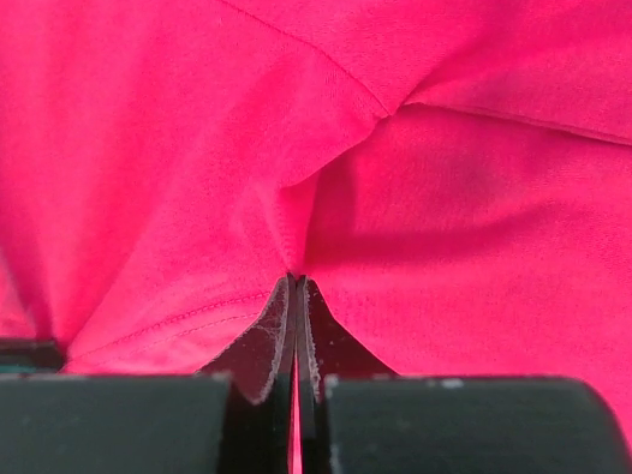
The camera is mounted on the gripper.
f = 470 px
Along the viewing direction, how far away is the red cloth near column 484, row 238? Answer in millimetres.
150
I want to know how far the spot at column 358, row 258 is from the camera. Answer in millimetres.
159
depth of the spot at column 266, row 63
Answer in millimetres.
152
